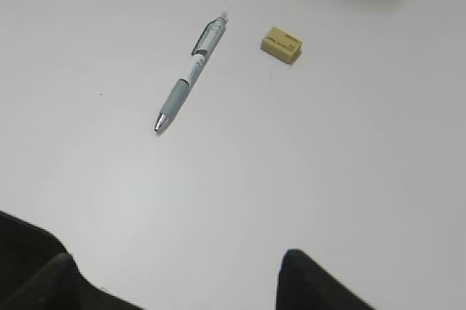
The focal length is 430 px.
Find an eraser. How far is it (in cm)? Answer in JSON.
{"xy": [281, 45], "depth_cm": 39.7}
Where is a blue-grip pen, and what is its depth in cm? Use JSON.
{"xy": [190, 78], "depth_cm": 38.3}
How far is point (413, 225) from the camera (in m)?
0.338
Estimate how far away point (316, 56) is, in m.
0.405
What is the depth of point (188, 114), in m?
0.377
